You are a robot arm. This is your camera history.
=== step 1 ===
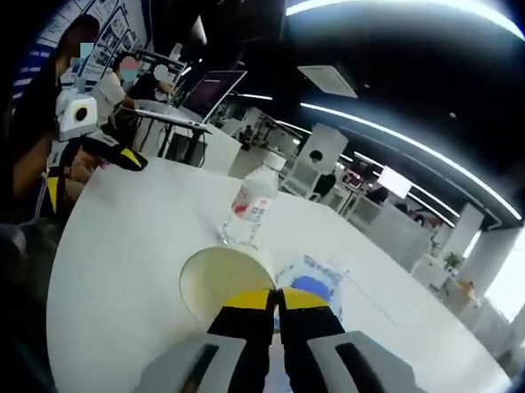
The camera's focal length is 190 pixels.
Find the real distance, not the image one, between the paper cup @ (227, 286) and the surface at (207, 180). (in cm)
Roughly 48.9 cm
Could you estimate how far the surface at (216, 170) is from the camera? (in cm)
Roughly 218.2 cm
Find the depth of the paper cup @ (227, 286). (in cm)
Roughly 11.9 cm
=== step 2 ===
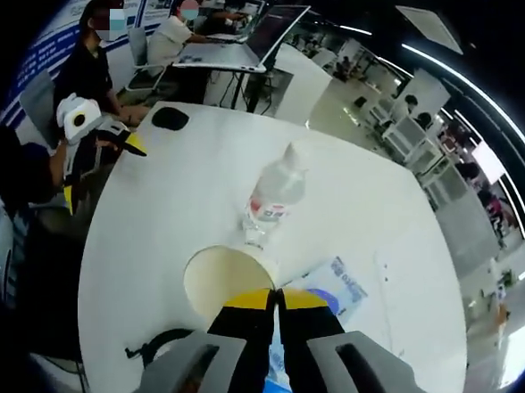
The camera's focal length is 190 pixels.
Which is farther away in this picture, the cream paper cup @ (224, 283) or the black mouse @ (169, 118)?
The black mouse
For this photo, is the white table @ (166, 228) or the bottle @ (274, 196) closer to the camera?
The bottle
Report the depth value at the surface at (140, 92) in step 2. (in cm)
Roughly 117.6 cm
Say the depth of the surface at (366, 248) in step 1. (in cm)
Roughly 72.9 cm
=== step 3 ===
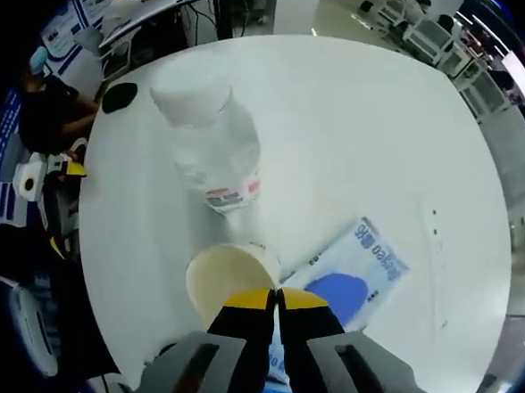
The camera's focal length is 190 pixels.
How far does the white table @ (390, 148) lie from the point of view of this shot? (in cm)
Roughly 24.9 cm
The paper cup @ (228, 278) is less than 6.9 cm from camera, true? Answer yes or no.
No
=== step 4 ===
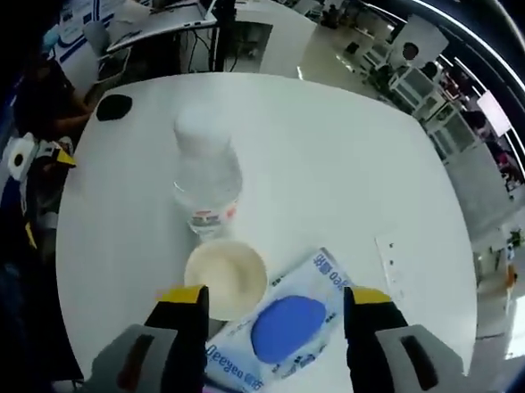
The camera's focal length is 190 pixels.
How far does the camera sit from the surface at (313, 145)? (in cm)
Roughly 34.7 cm
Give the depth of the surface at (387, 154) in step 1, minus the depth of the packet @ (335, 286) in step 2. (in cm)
417.6 cm
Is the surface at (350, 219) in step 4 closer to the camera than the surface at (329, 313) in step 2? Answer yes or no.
No
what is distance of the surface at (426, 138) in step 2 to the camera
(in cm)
Roughly 186.5 cm
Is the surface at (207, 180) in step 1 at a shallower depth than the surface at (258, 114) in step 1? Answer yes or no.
Yes
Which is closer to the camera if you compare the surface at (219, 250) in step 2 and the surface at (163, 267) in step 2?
The surface at (219, 250) in step 2
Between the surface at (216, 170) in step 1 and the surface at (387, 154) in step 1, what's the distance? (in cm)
Roughly 475.0 cm
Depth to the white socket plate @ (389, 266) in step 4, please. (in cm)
Roughly 27.2 cm
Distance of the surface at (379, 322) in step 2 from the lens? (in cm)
Roughly 26.8 cm
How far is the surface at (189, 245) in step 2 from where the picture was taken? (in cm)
Roughly 27.0 cm
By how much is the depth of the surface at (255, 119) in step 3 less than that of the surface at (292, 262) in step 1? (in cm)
12.5 cm
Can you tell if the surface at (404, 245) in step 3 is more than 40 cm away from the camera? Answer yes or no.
No
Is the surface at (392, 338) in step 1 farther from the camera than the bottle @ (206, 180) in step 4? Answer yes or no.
Yes
